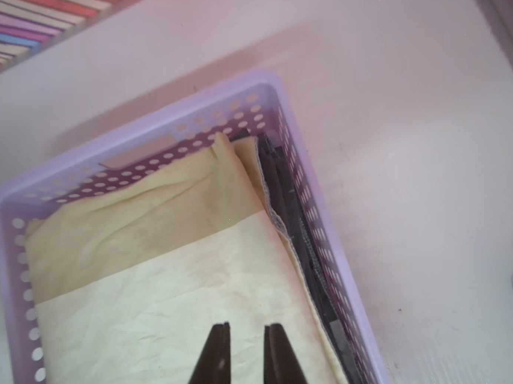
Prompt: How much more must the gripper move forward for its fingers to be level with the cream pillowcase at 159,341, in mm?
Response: It's 50 mm.

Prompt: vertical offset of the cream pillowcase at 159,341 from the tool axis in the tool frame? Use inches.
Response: The gripper should go 2.8 in down.

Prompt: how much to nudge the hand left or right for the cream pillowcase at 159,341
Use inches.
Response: Probably 2.6 in to the left.

